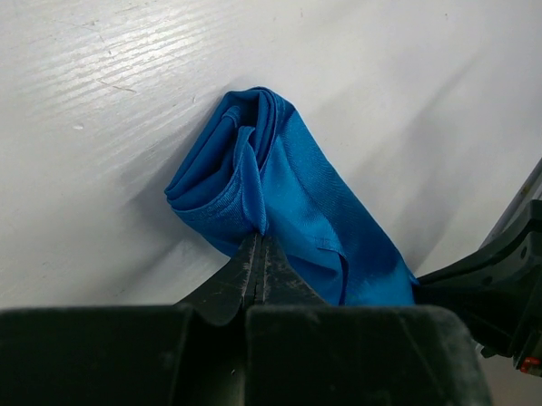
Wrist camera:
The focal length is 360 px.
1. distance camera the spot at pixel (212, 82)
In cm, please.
17.3
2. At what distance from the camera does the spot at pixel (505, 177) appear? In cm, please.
40.6
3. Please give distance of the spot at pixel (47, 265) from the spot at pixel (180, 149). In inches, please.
2.8
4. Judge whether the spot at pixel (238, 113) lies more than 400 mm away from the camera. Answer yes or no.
no
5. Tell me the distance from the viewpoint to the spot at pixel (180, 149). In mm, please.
166
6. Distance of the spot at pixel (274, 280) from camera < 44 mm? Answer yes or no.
no
